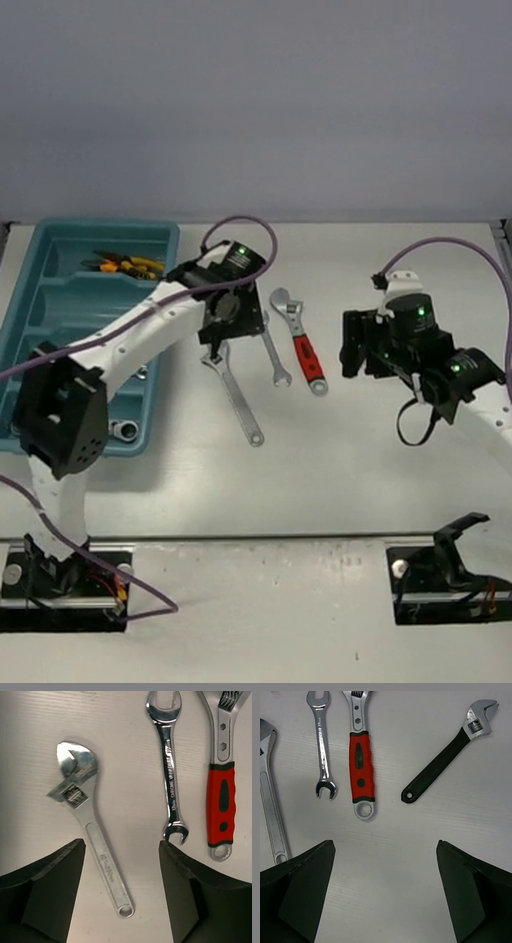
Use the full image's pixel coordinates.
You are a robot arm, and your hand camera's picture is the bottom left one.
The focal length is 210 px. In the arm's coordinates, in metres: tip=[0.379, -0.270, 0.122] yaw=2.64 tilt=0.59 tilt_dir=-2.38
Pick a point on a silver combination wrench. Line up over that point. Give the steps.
Silver combination wrench: pixel (168, 770)
Spot straight below the gripper: (108, 808)
Error right in the image ~ 0.068 m
Error up in the image ~ 0.044 m
Image right, in the arm's axes = (cos(yaw), sin(yaw)) = (cos(2.64), sin(2.64)) = (-0.877, 0.481)
Image up, in the arm's axes = (-sin(yaw), cos(yaw)) = (-0.481, -0.877)
Move = error right * image right + error up * image up = 0.068 * (-0.877, 0.481) + 0.044 * (-0.481, -0.877) = (-0.081, -0.006) m
Target = tip + move = (0.379, -0.270) + (-0.081, -0.006) = (0.298, -0.276) m
Distance to move = sqrt((-0.081)**2 + (-0.006)**2) = 0.081 m
Lined up to begin with (within 0.02 m)? 0.081 >= 0.02, so no
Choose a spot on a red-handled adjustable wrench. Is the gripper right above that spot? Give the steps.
Red-handled adjustable wrench: pixel (221, 796)
Spot straight below the gripper: (108, 808)
Error right in the image ~ 0.130 m
Error up in the image ~ 0.014 m
Image right, in the arm's axes = (cos(yaw), sin(yaw)) = (cos(2.64), sin(2.64)) = (-0.877, 0.481)
Image up, in the arm's axes = (-sin(yaw), cos(yaw)) = (-0.481, -0.877)
Move = error right * image right + error up * image up = 0.130 * (-0.877, 0.481) + 0.014 * (-0.481, -0.877) = (-0.121, 0.050) m
Target = tip + move = (0.379, -0.270) + (-0.121, 0.050) = (0.258, -0.220) m
Distance to move = sqrt((-0.121)**2 + 0.050**2) = 0.131 m
Lined up (within 0.02 m)? 0.131 >= 0.02, so no
